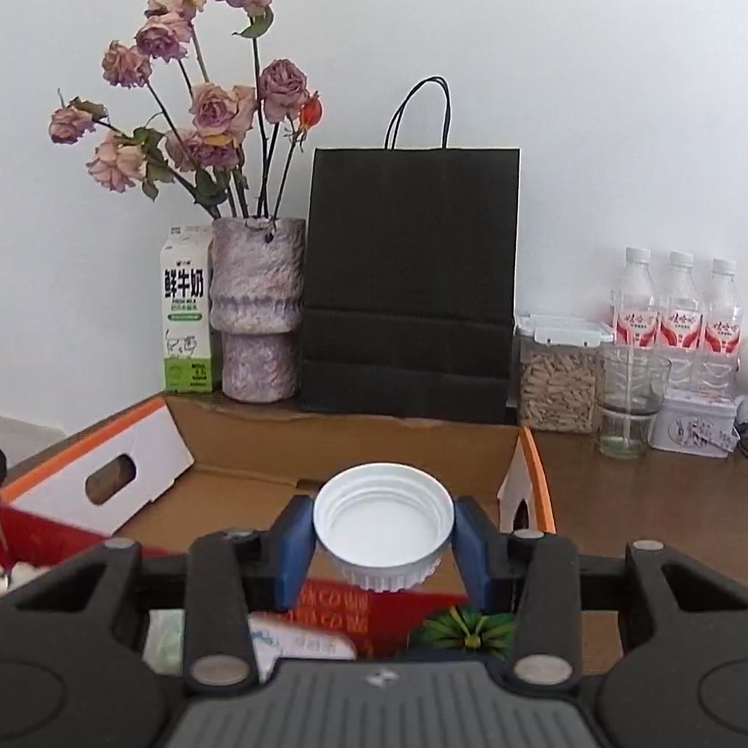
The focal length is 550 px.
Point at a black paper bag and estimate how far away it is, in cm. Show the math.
Pixel: (410, 274)
Endpoints: (307, 241), (515, 252)
Span in pixels = √((515 − 307)² + (252 − 241)²) = 208 px
True span ≈ 24.4 cm
Depth = focal length × true span / span in pixels = 550 × 24.4 / 208 = 64.5 cm
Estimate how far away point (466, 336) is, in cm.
61.8
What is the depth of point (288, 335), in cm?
70.8
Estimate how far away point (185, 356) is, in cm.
73.2
